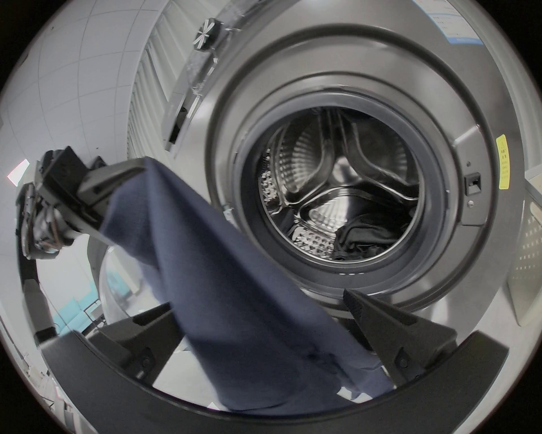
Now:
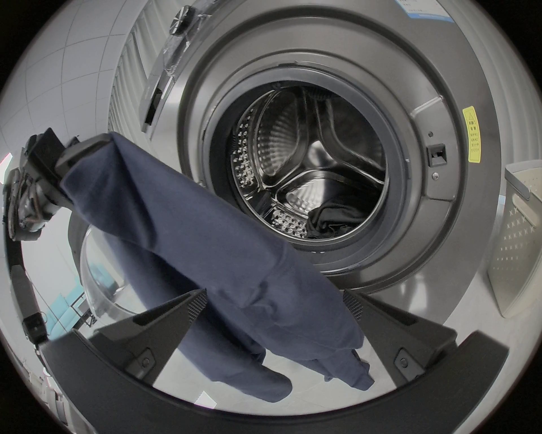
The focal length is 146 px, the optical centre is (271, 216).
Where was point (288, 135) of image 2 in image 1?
[310, 150]
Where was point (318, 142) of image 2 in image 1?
[344, 159]
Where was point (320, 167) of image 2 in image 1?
[345, 184]
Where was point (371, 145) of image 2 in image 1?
[394, 159]
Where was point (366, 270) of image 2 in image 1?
[398, 293]
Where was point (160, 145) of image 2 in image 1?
[185, 165]
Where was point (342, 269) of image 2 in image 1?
[375, 293]
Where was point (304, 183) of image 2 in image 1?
[328, 200]
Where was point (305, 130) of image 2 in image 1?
[330, 146]
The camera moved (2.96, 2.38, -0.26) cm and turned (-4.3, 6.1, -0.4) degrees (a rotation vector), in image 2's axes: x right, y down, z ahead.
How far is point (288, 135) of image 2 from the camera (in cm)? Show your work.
Same point in image 1: (310, 150)
Lens distortion: too large to triangulate
Depth by eye ≈ 42.9 cm
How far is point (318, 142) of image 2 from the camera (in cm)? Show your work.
Same point in image 1: (344, 159)
Lens distortion: too large to triangulate
Depth by eye ≈ 38.5 cm
